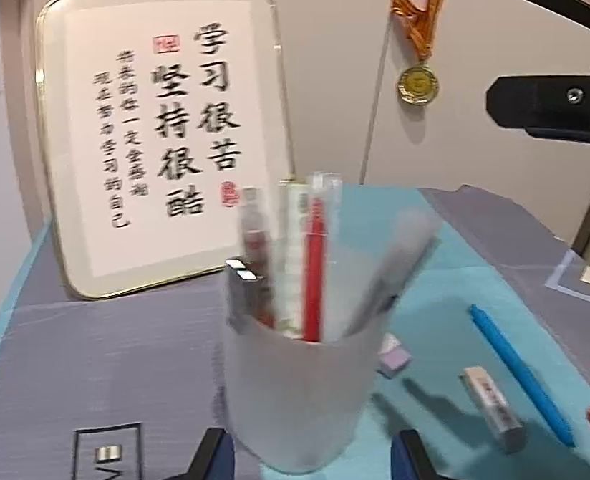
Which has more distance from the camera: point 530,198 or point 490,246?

Point 530,198

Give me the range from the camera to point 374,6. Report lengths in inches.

22.9 inches

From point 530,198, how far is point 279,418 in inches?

31.4 inches

